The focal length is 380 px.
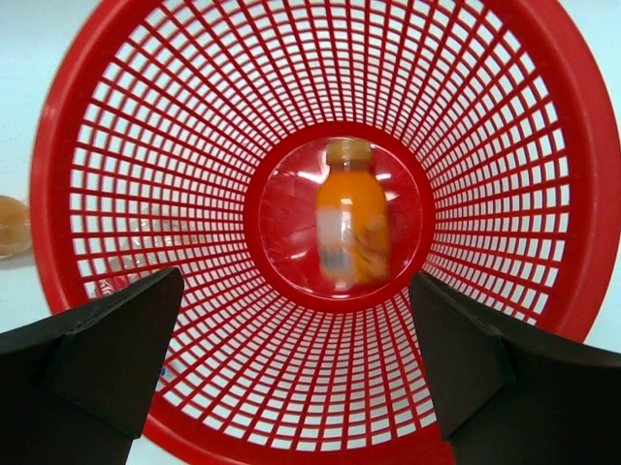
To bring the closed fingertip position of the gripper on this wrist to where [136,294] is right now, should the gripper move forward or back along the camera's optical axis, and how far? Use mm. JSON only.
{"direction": "back", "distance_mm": 36}

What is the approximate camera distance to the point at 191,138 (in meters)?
0.282

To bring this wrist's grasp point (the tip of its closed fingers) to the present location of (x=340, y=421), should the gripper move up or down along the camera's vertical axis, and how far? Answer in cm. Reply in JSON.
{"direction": "down", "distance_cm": 7.8}

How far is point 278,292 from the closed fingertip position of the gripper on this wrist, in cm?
21.5

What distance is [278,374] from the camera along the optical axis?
0.242m

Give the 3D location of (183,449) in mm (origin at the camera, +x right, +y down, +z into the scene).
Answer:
(-58, 97, 172)

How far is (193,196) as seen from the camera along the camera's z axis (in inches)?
11.93

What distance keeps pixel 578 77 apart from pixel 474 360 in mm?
124

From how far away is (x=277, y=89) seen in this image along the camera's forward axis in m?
0.296

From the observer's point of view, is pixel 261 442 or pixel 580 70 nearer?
pixel 580 70

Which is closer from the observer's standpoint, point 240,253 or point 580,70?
point 580,70

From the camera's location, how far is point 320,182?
36.7cm

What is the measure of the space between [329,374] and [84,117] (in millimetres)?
207

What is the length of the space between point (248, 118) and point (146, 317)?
0.229 metres

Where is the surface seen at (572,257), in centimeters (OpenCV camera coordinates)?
(10.5, 0.8, 15.0)

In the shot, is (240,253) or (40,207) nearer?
(40,207)

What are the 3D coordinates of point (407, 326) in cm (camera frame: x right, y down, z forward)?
(7.1, 6.6, 28.0)

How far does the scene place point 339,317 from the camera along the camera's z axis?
34.0 cm

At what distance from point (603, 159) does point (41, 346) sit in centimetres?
18.5

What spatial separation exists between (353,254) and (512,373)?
25.1 centimetres

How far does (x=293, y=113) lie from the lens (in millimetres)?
331

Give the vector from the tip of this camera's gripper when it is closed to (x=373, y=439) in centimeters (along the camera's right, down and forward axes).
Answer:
(3.5, 7.7, 2.7)

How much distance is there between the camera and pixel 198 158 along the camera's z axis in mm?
296

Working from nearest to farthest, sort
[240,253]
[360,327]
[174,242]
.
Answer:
[174,242], [360,327], [240,253]

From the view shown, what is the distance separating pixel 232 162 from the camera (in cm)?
33.5

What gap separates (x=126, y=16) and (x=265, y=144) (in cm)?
17.3

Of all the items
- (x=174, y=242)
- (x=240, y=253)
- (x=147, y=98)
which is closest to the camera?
(x=147, y=98)
